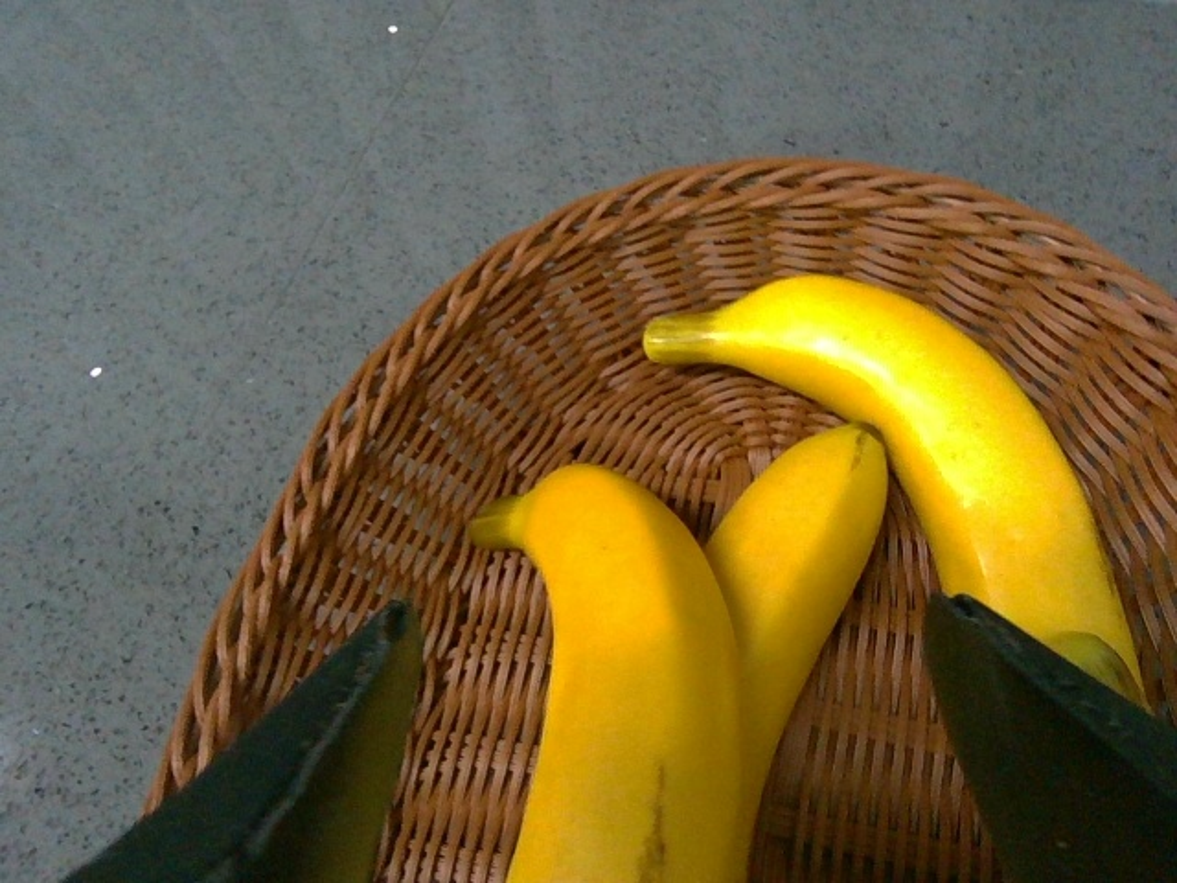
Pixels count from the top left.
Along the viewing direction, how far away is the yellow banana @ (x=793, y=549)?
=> 19.3 cm
